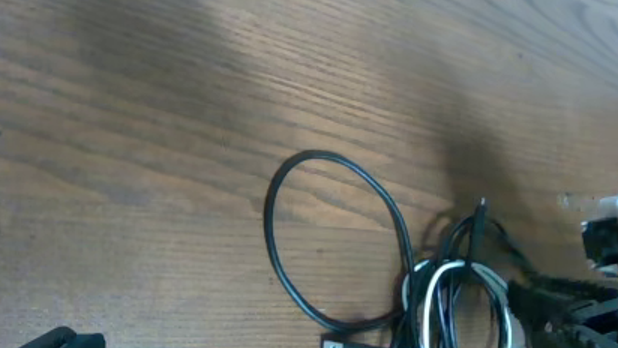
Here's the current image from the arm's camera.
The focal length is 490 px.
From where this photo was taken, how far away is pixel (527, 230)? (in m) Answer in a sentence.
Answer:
Pixel (527, 230) sits 0.413 m from the camera.
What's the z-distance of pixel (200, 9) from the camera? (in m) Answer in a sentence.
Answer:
Along the camera's viewing axis, pixel (200, 9) is 0.301 m out.
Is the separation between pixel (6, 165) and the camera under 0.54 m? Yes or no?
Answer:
Yes
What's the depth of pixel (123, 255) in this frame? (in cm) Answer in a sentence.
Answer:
Measured from the camera, pixel (123, 255) is 24.7 cm away.
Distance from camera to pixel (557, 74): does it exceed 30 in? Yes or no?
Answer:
No
